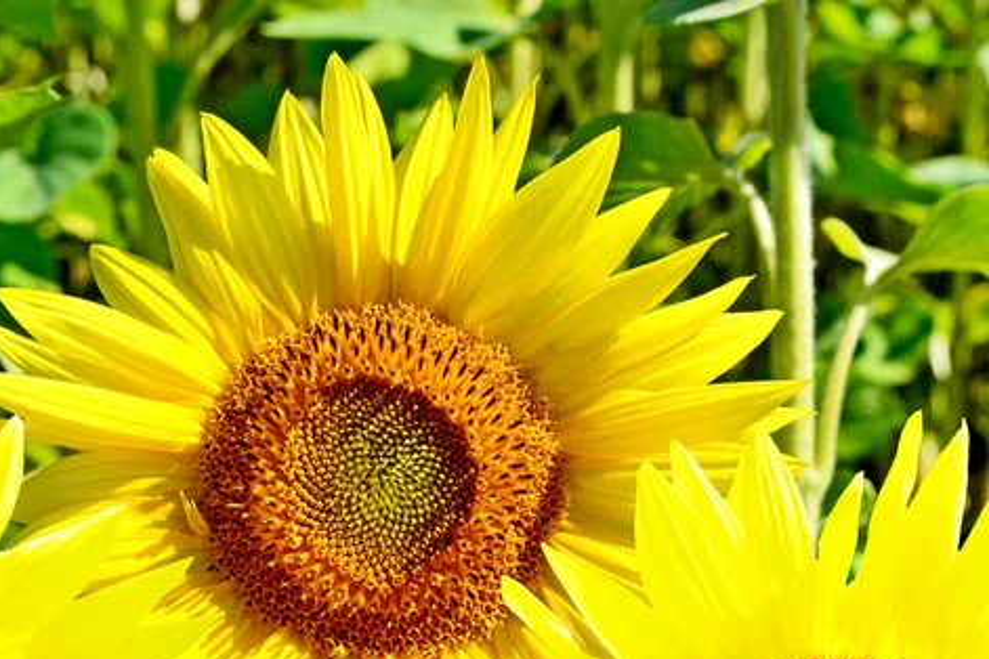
**Question:** how wide the yellow petal at pixel (x=358, y=187) is?
**Answer:** Somewhere near 0.018 m.

**Question:** Can the hand, opened 0.05 m, get around the orange ring on flower center at pixel (x=379, y=481)?
**Answer:** no

**Question:** Say how far the yellow petal at pixel (x=358, y=187) is from the orange ring on flower center at pixel (x=379, y=481).
**Answer:** Estimated: 0.083 m.

**Question:** I need the length of the yellow petal at pixel (x=358, y=187).
**Answer:** Looks like 0.067 m.

